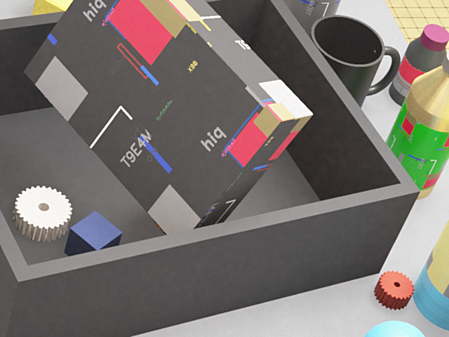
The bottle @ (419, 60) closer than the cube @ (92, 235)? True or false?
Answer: False.
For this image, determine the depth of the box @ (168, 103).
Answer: Approx. 1.24 m.
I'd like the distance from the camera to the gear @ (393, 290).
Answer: Approx. 1.37 m.
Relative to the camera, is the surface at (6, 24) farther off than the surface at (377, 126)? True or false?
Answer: False.
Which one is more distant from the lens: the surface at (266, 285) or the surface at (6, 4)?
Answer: The surface at (6, 4).
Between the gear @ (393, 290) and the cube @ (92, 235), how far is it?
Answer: Approx. 0.30 m.
